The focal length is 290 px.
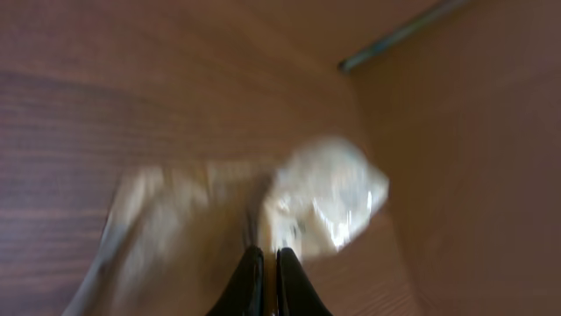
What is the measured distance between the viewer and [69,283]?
20.1 cm

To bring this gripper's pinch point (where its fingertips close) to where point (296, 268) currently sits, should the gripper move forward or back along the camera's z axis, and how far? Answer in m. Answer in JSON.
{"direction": "back", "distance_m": 0.019}

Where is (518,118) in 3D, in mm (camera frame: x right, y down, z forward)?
(423, -68, 496)

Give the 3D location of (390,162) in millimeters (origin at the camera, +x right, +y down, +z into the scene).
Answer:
(248, 13, 626)

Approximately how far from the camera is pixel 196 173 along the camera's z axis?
12.15 inches

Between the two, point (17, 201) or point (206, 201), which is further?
point (206, 201)

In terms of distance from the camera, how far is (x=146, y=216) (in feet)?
0.840

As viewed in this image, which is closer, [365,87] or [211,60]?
[211,60]

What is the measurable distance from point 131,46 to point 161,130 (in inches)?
3.91

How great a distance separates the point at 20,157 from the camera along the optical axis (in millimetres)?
207

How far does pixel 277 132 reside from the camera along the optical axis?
17.21 inches

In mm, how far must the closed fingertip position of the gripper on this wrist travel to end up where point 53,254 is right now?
196

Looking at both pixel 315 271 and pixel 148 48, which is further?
pixel 315 271

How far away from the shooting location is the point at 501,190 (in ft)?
1.634

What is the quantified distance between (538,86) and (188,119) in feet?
1.896

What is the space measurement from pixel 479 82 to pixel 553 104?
0.378 ft

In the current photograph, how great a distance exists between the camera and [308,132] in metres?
0.499

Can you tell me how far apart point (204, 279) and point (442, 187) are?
49.0 centimetres

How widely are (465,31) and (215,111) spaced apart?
532 millimetres

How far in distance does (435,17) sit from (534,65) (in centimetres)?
21.0

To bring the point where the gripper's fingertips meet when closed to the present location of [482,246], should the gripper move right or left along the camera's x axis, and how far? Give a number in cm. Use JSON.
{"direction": "right", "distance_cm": 36.8}

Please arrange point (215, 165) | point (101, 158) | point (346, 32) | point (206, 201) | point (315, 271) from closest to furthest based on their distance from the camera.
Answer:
point (101, 158)
point (206, 201)
point (215, 165)
point (315, 271)
point (346, 32)

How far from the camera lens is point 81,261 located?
21.1 centimetres

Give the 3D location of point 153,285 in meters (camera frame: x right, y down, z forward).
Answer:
(-0.105, 0.109, 0.239)

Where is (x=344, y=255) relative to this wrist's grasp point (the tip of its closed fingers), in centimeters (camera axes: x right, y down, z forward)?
(10.3, 11.9, 34.7)

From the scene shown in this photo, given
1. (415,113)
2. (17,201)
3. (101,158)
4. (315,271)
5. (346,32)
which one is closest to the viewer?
(17,201)

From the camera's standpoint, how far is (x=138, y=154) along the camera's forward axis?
27.1 cm
